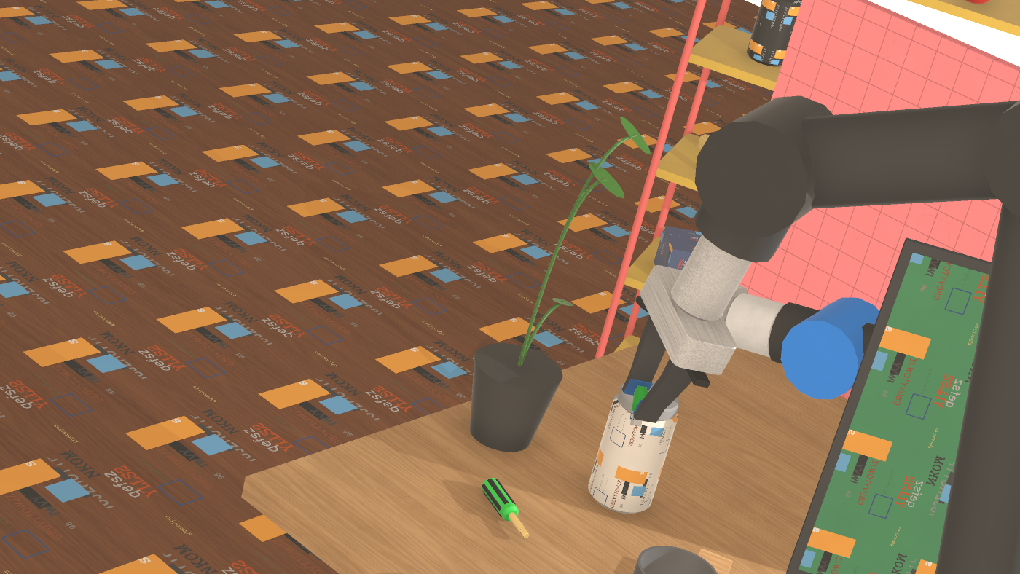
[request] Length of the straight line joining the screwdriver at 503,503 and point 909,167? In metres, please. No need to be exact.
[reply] 0.8
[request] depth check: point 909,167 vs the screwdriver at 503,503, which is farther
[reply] screwdriver at 503,503
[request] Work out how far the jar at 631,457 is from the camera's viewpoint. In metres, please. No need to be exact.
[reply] 2.0
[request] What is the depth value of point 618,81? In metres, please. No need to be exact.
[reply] 5.8
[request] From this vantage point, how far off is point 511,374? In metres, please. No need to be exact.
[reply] 2.1
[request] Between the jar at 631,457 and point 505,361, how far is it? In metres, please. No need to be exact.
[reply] 0.2
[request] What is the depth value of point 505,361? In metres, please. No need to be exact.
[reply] 2.1
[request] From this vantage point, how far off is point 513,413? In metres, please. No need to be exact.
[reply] 2.1
